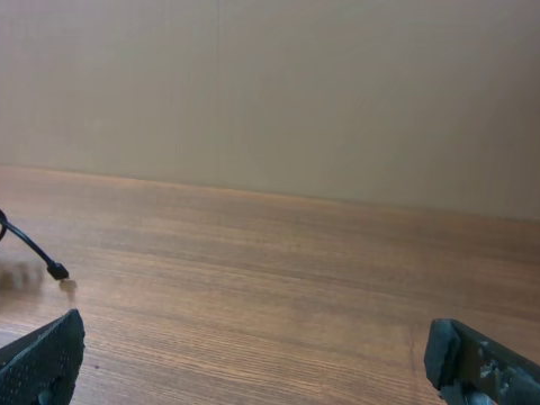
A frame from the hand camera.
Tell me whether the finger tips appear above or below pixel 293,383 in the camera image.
The finger tips appear above pixel 293,383 in the camera image.
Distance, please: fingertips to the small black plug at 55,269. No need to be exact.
The small black plug at 55,269 is located 39 cm from the end effector's fingertips.
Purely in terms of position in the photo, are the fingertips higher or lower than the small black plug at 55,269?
The fingertips are lower in the photo.
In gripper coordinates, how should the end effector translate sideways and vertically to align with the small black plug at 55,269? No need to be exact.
The in-plane displacement from the gripper axis to the small black plug at 55,269 amounts to 23 cm left and 17 cm down.
